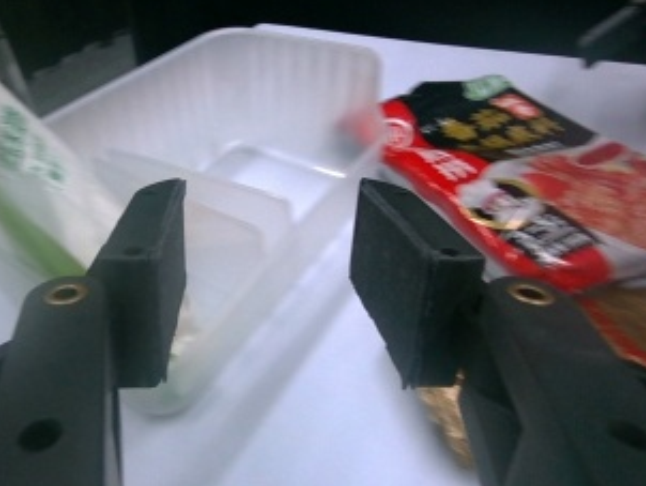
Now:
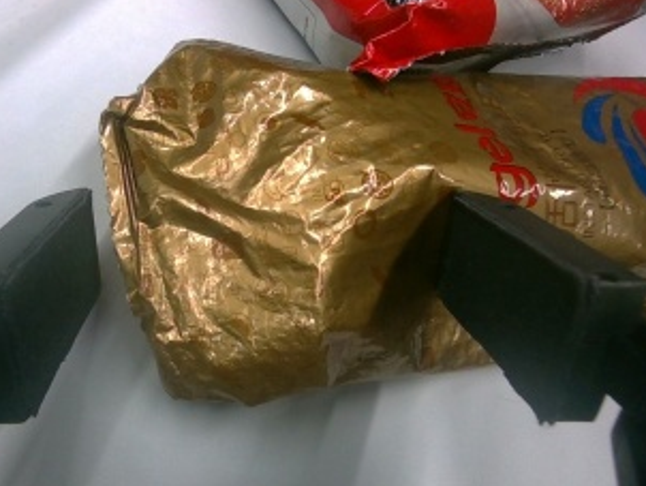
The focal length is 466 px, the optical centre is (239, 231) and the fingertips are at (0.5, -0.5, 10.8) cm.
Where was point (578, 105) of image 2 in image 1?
out of view
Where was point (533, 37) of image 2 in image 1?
out of view
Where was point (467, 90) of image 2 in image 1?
[603, 306]
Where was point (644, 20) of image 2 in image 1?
out of view
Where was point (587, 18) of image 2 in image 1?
out of view
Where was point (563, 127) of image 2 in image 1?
out of view
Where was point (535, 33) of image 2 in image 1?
out of view
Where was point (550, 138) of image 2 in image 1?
out of view
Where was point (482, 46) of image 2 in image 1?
[605, 281]
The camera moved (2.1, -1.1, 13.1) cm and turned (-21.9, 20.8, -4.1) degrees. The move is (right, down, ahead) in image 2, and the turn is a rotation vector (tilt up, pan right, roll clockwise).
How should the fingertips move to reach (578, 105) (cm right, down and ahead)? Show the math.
Match in image 1: out of view, so can't triangulate
Estimated depth ≈ 12.5 cm
Right of the camera = (x - centre x) * depth / focal length = (578 - 239) * 12.5 / 466 = 9.1 cm
Down from the camera = (y - centre y) * depth / focal length = (105 - 231) * 12.5 / 466 = -3.4 cm
From the fingertips = (right, down, depth) - fingertips = (9.1, -3.4, 12.5) - (0.5, -0.5, 10.8) = (8.6, -2.9, 1.7) cm
Between the fingers? no
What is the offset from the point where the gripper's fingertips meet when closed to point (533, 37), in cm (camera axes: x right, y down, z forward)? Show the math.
Match in image 1: out of view, so can't triangulate
Estimated depth ≈ 13.0 cm
Right of the camera = (x - centre x) * depth / focal length = (533 - 239) * 13.0 / 466 = 8.2 cm
Down from the camera = (y - centre y) * depth / focal length = (37 - 231) * 13.0 / 466 = -5.4 cm
From the fingertips = (right, down, depth) - fingertips = (8.2, -5.4, 13.0) - (0.5, -0.5, 10.8) = (7.7, -4.9, 2.2) cm
Between the fingers? no
